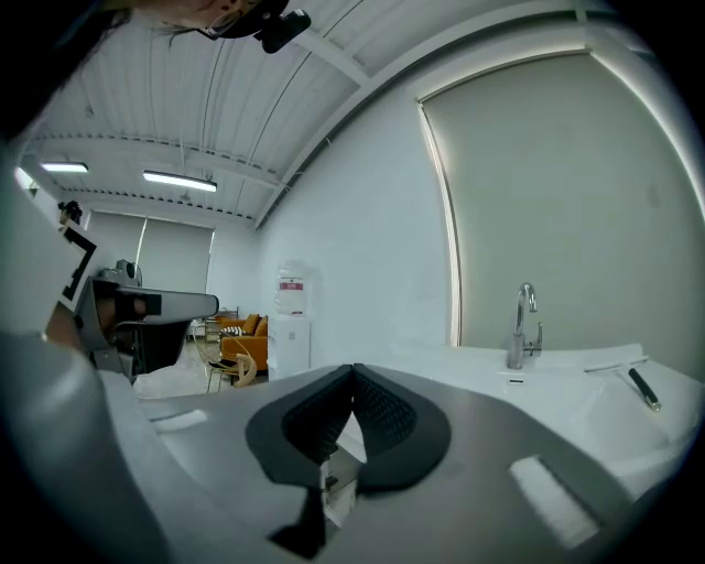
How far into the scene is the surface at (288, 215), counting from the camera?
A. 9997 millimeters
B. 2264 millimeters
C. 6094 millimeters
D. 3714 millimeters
B

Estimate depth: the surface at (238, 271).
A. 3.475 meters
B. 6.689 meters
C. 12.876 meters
A

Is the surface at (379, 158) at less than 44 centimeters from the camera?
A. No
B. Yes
A

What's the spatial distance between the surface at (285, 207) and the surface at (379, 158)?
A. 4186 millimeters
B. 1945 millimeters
B

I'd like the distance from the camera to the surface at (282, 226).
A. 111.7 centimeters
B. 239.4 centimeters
B

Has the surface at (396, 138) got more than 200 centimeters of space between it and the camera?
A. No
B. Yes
A

